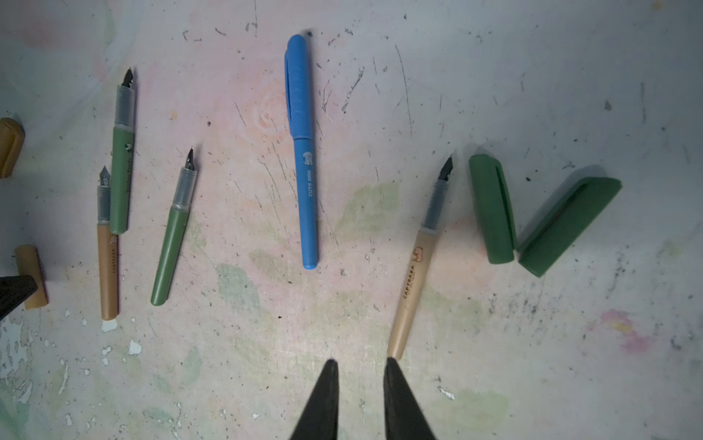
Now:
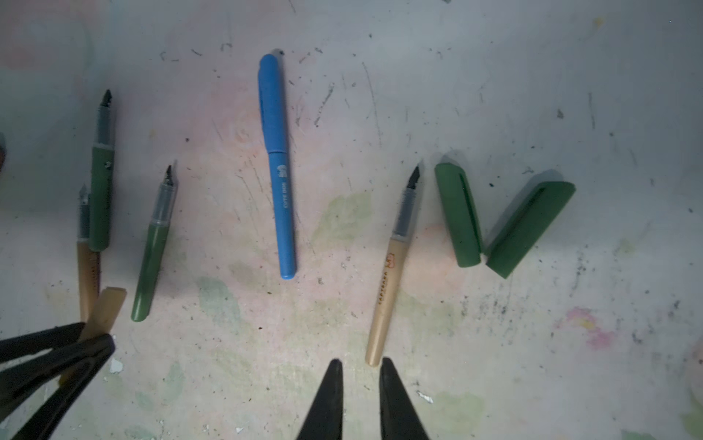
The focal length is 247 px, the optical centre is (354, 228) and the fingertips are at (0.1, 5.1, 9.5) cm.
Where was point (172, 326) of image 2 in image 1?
[191, 311]
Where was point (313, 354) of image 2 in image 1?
[333, 345]
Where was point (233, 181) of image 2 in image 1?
[256, 167]
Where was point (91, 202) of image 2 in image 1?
[111, 184]
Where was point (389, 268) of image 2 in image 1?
[416, 262]
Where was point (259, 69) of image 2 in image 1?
[286, 51]
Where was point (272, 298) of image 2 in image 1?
[293, 287]
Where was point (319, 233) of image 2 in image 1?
[343, 224]
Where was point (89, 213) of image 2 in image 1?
[110, 196]
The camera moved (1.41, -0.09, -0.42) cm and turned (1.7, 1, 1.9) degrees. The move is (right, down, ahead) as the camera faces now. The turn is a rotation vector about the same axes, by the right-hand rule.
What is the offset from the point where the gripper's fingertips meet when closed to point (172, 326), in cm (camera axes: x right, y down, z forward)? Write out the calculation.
Match in image 1: (191, 311)
Lens distortion: small
Corrected for the turn = (191, 311) rotated by (-1.7, -1, -1.9) degrees = (186, 326)
Parallax in x = 186 - 172 = 14 px
Pixels from centre = 186 - 354 = -168 px
Depth = (focal length × move right - pixels from centre × move ahead) / parallax = (247 × 1.41 - (-168) × (-0.42)) / 14 = (348.27 - 70.56) / 14 = 277.71 / 14 = 19.8 cm
Right of the camera ≈ -14.6 cm
Down from the camera ≈ 7.3 cm
Offset = (right, down, depth) - fingertips = (-14.6, 7.3, 19.8) - (0.1, 5.1, 9.5) = (-14.7, 2.2, 10.3) cm
Would closing now pinch that exact spot? no
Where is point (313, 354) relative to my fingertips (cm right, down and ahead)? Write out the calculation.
Match in image 1: (333, 345)
Lens distortion: small
Corrected for the turn = (333, 345) rotated by (-1.7, -1, -1.9) degrees = (332, 355)
Parallax in x = 332 - 313 = 19 px
Pixels from centre = 332 - 354 = -22 px
Depth = (focal length × move right - pixels from centre × move ahead) / parallax = (247 × 1.41 - (-22) × (-0.42)) / 19 = (348.27 - 9.24) / 19 = 339.03 / 19 = 17.8 cm
Right of the camera ≈ -3.0 cm
Down from the camera ≈ 8.5 cm
Offset = (right, down, depth) - fingertips = (-3.0, 8.5, 17.8) - (0.1, 5.1, 9.5) = (-3.1, 3.4, 8.3) cm
Would closing now pinch that exact spot? no
